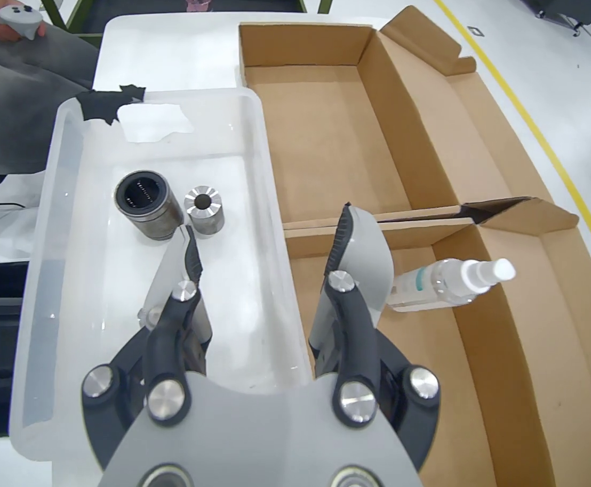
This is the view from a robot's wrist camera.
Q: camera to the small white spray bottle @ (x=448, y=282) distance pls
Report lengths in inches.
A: 8.4 inches
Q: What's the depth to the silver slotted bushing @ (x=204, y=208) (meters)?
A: 0.269 meters
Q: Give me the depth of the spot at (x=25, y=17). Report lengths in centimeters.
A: 32.9 centimeters
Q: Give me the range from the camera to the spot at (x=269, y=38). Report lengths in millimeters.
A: 354 millimeters
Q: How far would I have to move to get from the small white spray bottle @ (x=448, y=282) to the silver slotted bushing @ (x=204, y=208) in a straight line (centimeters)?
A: 24.0 centimeters
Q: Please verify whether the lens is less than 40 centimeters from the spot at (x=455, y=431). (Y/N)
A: Y
